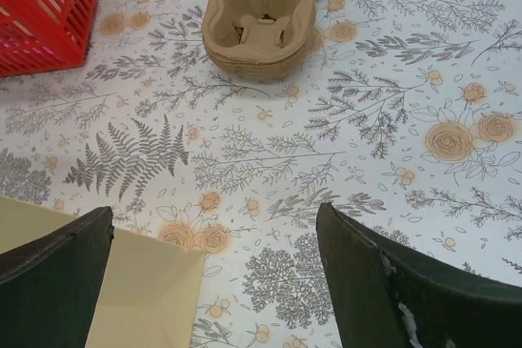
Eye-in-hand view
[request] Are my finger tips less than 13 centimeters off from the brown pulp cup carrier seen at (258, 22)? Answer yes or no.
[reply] No
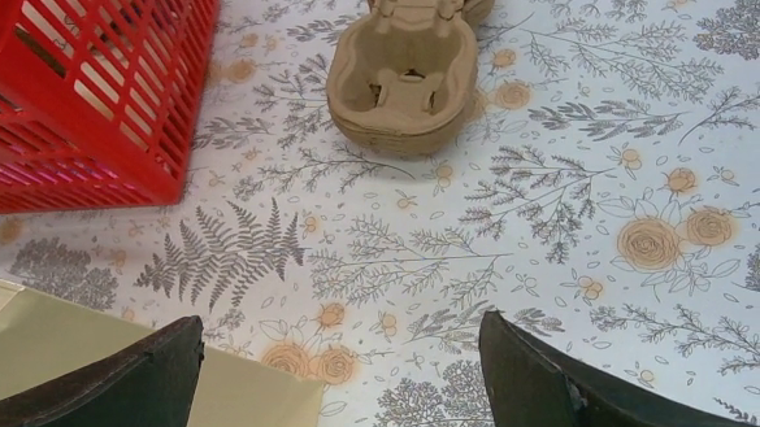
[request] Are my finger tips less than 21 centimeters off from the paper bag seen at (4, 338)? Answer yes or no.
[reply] Yes
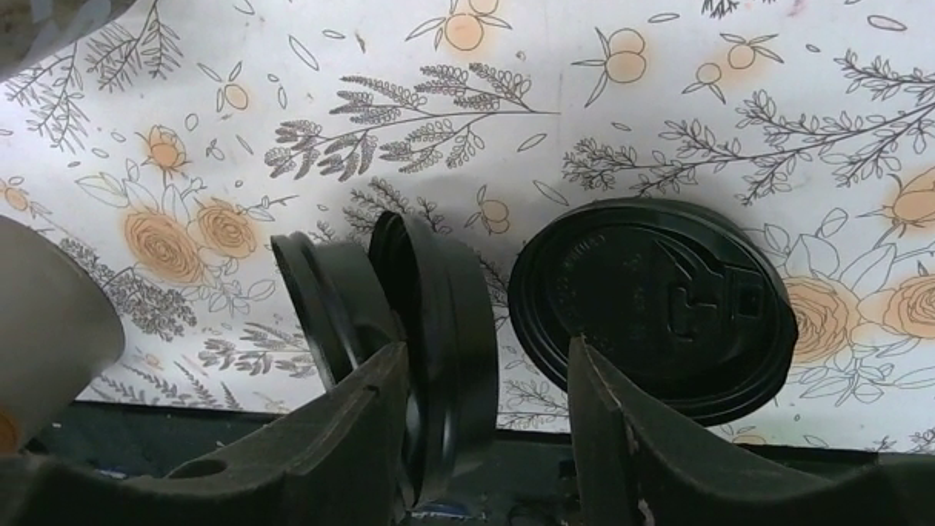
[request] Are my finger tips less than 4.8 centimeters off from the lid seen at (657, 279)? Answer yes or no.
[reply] No
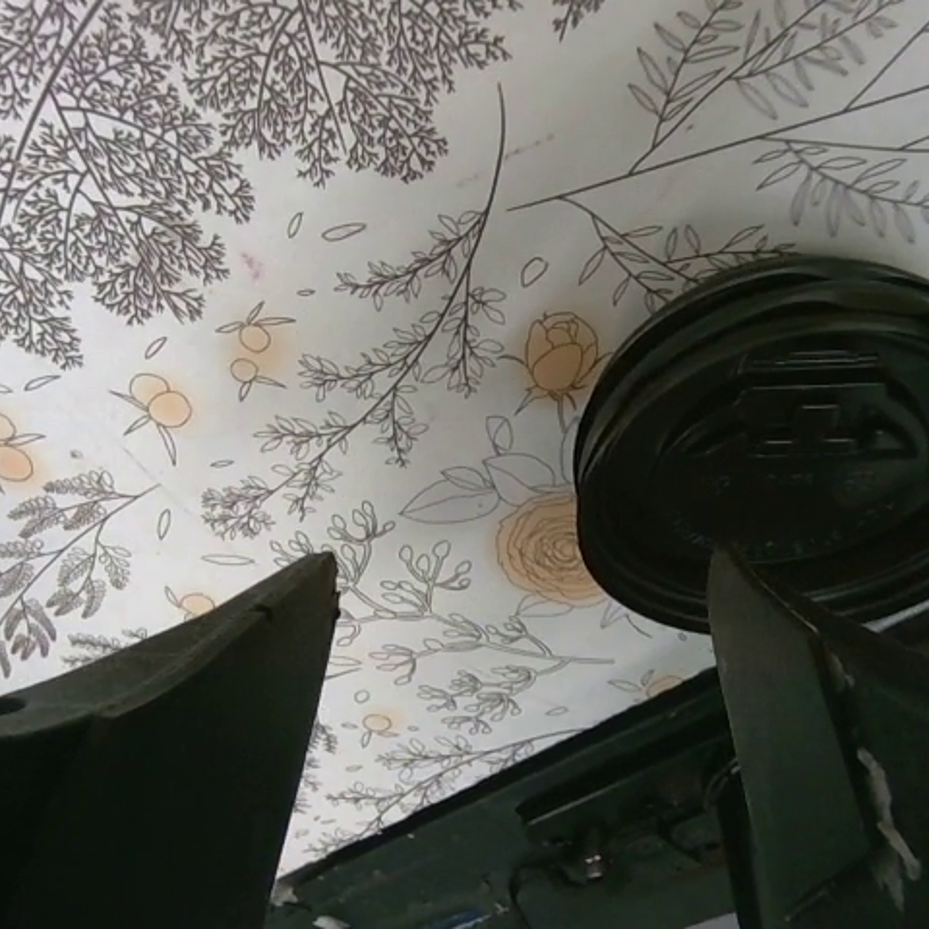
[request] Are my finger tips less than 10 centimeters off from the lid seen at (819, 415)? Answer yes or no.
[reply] Yes
